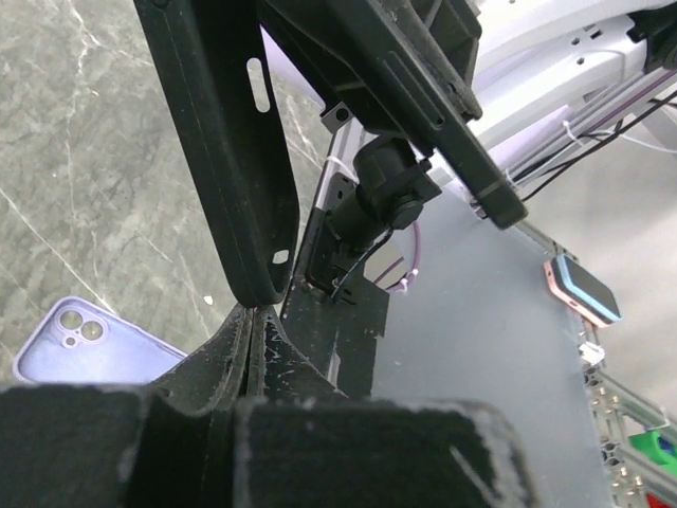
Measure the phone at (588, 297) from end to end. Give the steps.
True size ≈ 15.6 cm
Edges: (545, 263), (618, 320)
Size in the image = √((618 - 545)² + (320 - 263)²) = 93 px
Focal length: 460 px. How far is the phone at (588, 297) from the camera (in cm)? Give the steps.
Depth = focal length · true size / size in the image = 460 · 15.6 / 93 = 77.2 cm
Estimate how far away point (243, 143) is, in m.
0.115
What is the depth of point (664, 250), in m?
0.952
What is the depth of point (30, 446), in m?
0.032
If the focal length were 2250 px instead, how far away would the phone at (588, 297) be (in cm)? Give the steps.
Depth = focal length · true size / size in the image = 2250 · 15.6 / 93 = 377.4 cm
